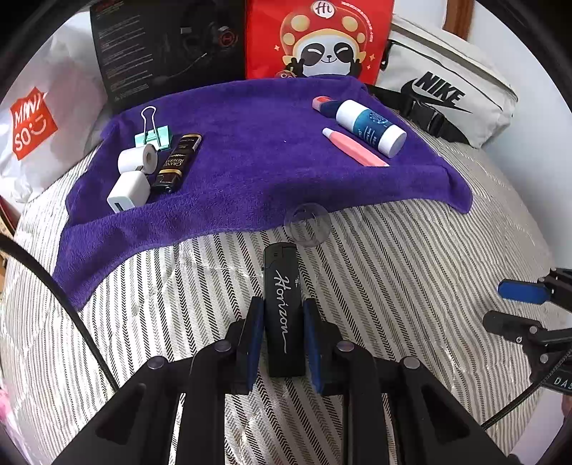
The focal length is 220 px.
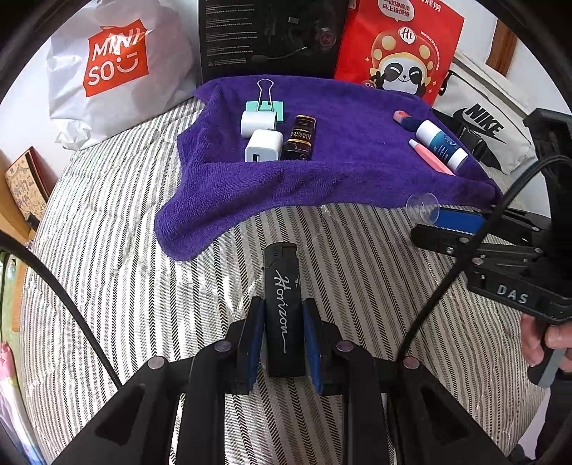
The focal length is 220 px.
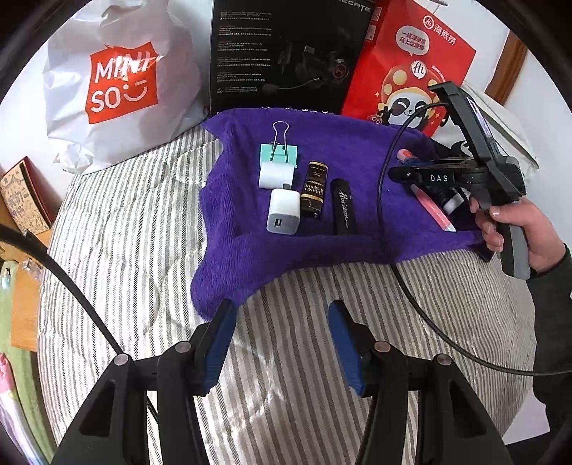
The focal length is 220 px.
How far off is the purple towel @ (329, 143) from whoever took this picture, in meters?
0.28

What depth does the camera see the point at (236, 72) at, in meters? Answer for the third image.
0.22

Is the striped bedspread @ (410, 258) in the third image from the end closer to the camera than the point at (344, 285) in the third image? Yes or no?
yes

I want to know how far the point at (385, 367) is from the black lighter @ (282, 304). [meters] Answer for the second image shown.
0.06

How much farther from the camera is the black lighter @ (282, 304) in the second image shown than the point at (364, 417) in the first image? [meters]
0.07

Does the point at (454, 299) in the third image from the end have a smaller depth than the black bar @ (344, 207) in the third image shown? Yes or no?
yes

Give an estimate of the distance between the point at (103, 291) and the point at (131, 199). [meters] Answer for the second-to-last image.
0.09

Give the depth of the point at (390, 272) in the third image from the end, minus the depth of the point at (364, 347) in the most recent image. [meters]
0.07

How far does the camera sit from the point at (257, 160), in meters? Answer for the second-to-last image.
0.16

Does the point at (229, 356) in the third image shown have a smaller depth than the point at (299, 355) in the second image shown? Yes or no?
no

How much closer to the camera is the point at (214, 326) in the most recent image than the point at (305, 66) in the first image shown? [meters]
0.15

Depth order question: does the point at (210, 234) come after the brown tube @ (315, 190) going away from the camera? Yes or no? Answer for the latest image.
no

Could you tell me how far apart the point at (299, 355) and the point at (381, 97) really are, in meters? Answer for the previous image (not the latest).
0.36

